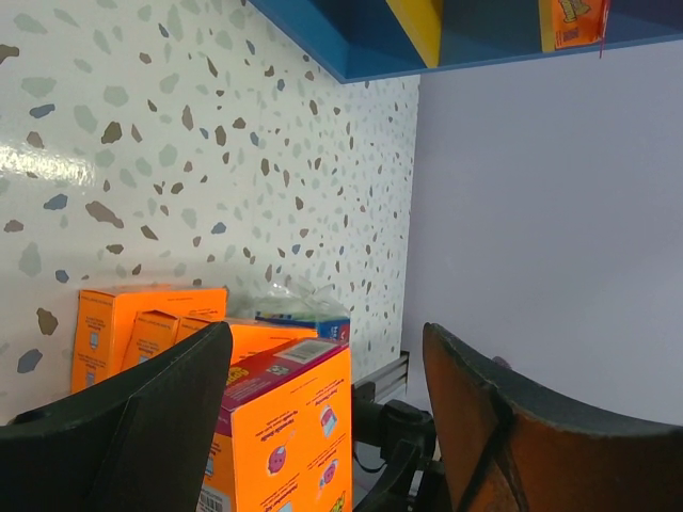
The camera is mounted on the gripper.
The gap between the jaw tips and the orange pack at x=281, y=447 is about 0.114 m.
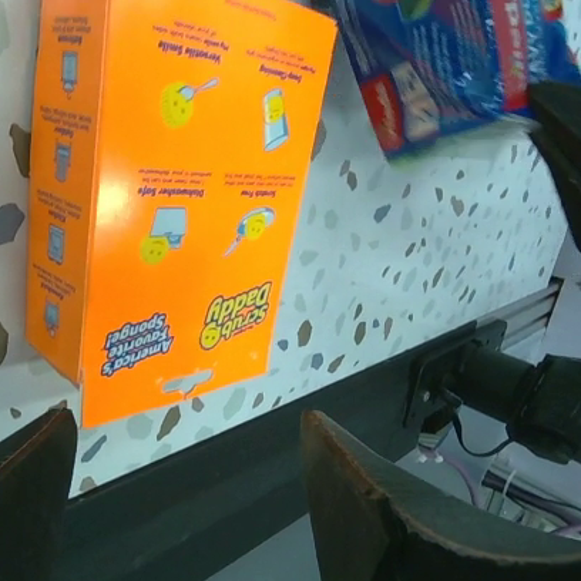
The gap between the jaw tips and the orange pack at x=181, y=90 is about 0.101 m.
